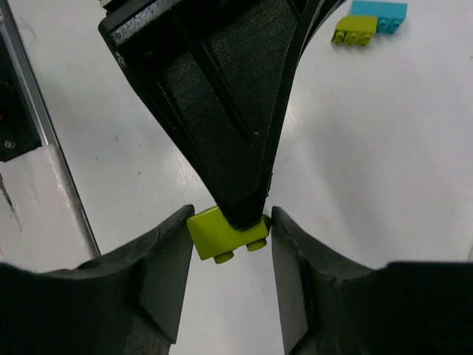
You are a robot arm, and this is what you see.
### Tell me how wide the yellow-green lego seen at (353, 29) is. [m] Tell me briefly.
Just about 0.046 m.

